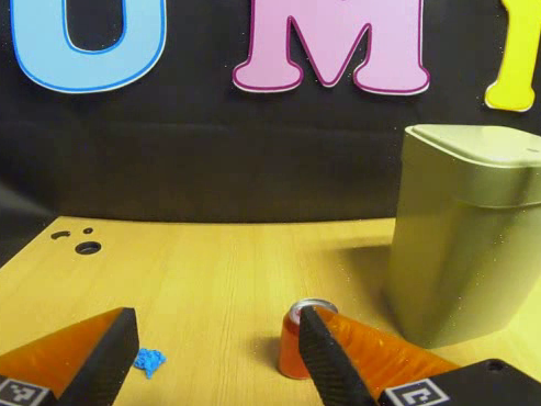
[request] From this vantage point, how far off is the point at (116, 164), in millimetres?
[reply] 615 mm
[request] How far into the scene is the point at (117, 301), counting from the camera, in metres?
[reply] 0.490 m
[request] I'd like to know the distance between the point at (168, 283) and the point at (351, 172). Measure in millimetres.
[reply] 409 mm
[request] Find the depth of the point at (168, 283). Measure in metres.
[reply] 0.551 m
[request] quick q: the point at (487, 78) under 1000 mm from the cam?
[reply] yep
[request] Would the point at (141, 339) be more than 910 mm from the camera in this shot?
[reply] nope
